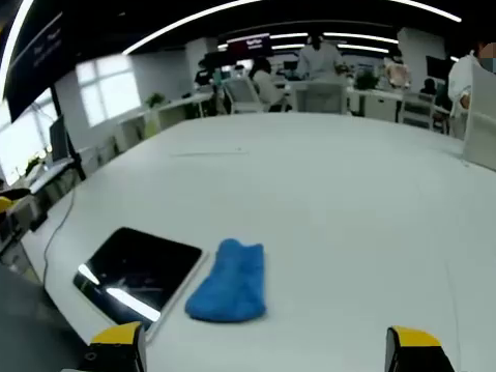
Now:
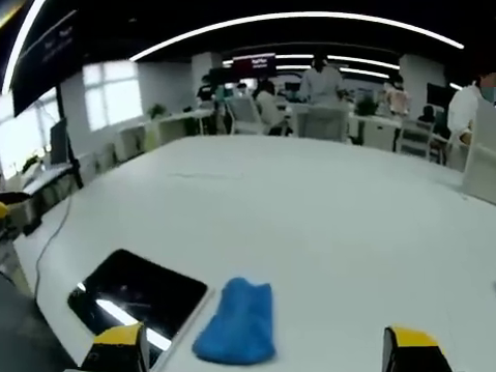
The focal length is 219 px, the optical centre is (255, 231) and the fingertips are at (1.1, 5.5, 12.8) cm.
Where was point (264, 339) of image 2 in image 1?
[255, 297]
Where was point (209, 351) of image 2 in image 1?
[201, 311]
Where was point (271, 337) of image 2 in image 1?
[262, 294]
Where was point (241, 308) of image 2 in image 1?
[232, 268]
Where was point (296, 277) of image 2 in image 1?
[290, 238]
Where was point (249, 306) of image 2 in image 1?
[240, 265]
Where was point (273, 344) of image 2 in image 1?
[264, 301]
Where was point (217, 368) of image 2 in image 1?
[209, 327]
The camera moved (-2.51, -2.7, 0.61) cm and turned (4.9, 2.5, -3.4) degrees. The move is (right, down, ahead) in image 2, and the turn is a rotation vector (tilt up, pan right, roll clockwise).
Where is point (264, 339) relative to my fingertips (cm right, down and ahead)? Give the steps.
Match in image 1: (255, 297)
Lens distortion: too large to triangulate
Depth by eye ~ 21.7 cm
Right of the camera ~ 1.0 cm
Down from the camera ~ 11.8 cm
From the fingertips = (right, down, depth) - fingertips = (1.0, 11.8, 21.7) - (1.1, 5.5, 12.8) = (-0.1, 6.3, 8.9) cm
Between the fingers? no
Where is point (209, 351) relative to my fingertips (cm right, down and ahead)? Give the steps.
Match in image 1: (201, 311)
Lens distortion: significant, but it mostly cancels in the depth
With the camera's turn undone = (201, 311) rotated by (-4.9, -2.5, 3.4) degrees = (183, 330)
Disparity in x = 183 - 209 = -26 px
Pixels from centre = 183 - 255 = -72 px
Depth = (focal length * move right - pixels from centre * move ahead) / disparity = (219 * (-2.51) - (-72) * 0.61) / (-26) = (-549.69 - (-43.92)) / (-26) = -505.77 / (-26) = 19.5 cm
Right of the camera ~ -4.7 cm
Down from the camera ~ 12.3 cm
From the fingertips = (right, down, depth) - fingertips = (-4.7, 12.3, 19.5) - (1.1, 5.5, 12.8) = (-5.8, 6.8, 6.7) cm
Between the fingers? no
